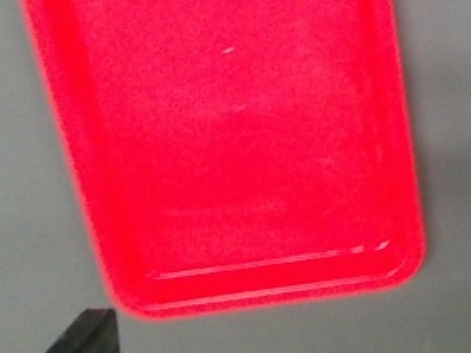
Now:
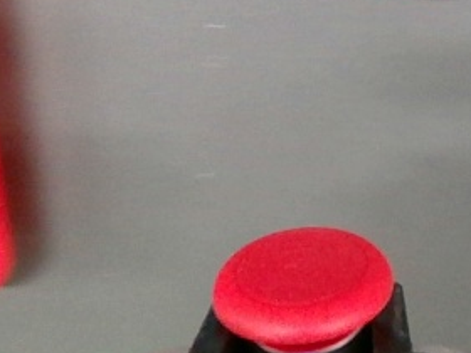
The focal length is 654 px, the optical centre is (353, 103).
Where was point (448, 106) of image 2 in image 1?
out of view
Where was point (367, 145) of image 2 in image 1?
out of view
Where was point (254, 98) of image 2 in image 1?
out of view
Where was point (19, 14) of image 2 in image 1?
[415, 84]
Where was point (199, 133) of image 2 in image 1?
out of view
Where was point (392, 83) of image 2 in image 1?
out of view
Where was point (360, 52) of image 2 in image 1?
out of view
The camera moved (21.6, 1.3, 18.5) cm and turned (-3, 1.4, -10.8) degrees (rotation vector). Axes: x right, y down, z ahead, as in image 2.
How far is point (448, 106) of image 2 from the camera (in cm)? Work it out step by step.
Match in image 1: out of view, so can't triangulate
Depth: about 34.8 cm
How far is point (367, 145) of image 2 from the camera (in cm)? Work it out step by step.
Match in image 1: out of view, so can't triangulate
Depth: about 35.8 cm
